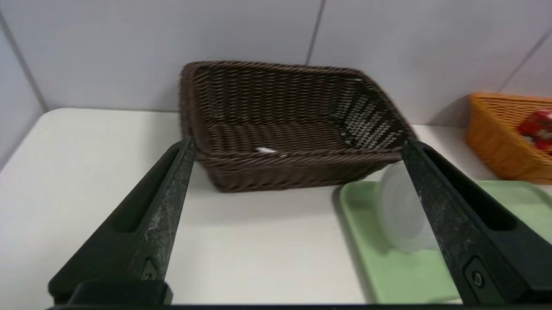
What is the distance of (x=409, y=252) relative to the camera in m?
0.350

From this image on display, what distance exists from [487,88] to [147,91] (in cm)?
63.1

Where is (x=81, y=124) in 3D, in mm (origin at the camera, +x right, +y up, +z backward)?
(-293, 44, -422)

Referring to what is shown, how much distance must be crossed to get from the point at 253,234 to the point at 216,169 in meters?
0.100

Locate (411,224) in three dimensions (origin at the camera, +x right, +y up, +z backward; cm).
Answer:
(15.6, -8.1, -31.4)

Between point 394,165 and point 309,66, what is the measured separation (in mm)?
208

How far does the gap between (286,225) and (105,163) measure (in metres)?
0.260

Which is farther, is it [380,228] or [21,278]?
[380,228]

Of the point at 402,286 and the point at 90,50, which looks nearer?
the point at 402,286

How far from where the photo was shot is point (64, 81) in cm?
41.3

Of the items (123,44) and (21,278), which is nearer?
(21,278)

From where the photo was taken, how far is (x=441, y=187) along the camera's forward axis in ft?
0.298

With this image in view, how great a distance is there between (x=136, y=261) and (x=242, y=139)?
0.375m

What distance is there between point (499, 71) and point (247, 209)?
0.532m

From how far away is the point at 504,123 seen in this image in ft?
1.540

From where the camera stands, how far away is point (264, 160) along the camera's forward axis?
291 mm

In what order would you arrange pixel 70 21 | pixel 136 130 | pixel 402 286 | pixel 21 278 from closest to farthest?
pixel 21 278, pixel 402 286, pixel 70 21, pixel 136 130

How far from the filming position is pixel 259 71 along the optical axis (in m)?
0.425

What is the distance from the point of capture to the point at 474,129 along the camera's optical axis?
1.741 ft

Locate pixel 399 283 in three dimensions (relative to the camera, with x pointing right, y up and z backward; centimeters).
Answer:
(14.5, -15.2, -31.9)

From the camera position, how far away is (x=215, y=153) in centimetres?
28.4

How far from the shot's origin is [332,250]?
0.337m

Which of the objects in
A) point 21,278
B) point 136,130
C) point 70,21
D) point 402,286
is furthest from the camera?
point 136,130
